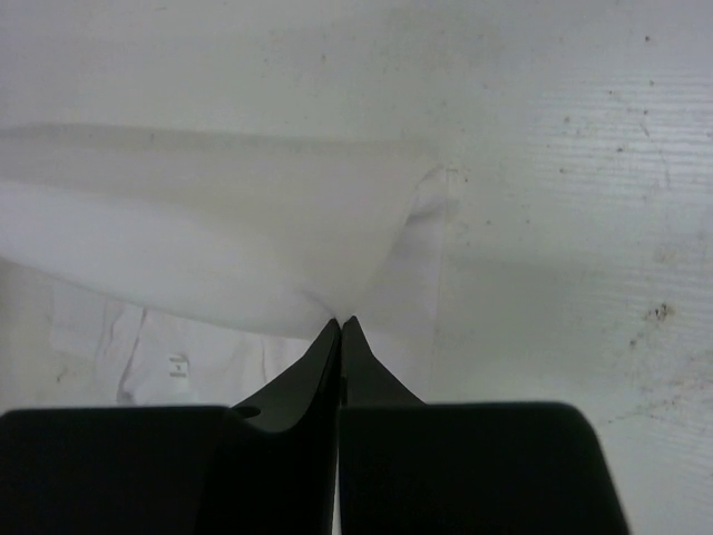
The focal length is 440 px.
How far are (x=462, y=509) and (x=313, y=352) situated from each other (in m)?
0.085

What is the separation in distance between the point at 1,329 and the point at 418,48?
1.556 feet

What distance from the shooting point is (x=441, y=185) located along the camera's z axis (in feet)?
0.761

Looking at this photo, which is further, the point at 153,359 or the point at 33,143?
the point at 33,143

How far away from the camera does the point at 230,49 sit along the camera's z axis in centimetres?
28.1

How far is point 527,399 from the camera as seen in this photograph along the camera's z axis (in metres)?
0.224

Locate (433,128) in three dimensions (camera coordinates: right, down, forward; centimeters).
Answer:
(4.0, -7.5, 23.1)

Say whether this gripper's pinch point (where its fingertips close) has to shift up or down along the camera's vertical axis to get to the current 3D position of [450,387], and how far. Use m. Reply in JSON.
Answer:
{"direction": "down", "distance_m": 0.044}

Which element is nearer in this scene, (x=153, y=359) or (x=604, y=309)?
(x=604, y=309)

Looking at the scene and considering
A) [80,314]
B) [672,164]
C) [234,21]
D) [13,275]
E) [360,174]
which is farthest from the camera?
[13,275]

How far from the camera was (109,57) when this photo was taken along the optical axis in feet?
1.081

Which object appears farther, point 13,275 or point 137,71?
point 13,275

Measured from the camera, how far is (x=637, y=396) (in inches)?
7.97

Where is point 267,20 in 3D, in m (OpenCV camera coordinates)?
(-0.056, -0.154, 0.267)

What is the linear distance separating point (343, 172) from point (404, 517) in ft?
0.783

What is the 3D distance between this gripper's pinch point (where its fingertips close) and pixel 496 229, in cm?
11.2

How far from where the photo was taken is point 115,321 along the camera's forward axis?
0.357 m

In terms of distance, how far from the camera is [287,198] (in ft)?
0.906

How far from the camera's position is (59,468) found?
0.031m

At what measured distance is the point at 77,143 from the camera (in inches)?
13.98

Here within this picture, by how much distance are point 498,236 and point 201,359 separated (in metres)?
0.225

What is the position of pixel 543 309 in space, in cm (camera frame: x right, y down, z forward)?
(9.2, 1.9, 21.6)

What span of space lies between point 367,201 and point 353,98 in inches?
2.30

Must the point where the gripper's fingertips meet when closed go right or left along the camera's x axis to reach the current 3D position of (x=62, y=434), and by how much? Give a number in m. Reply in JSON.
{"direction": "left", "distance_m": 0.018}

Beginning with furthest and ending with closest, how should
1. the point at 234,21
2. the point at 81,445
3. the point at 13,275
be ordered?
the point at 13,275 → the point at 234,21 → the point at 81,445

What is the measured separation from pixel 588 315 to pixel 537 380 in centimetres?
4.1

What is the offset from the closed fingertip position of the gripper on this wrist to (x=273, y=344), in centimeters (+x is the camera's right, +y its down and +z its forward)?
(-5.1, 2.9, 14.1)
